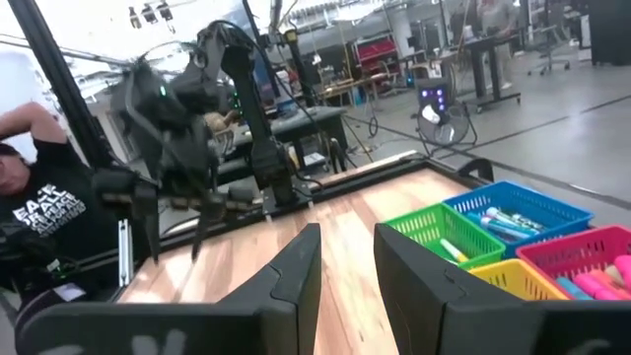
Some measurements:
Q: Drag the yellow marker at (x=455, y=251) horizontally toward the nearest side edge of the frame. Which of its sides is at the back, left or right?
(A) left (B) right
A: (A)
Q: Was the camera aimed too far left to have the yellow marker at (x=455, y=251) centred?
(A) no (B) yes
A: (B)
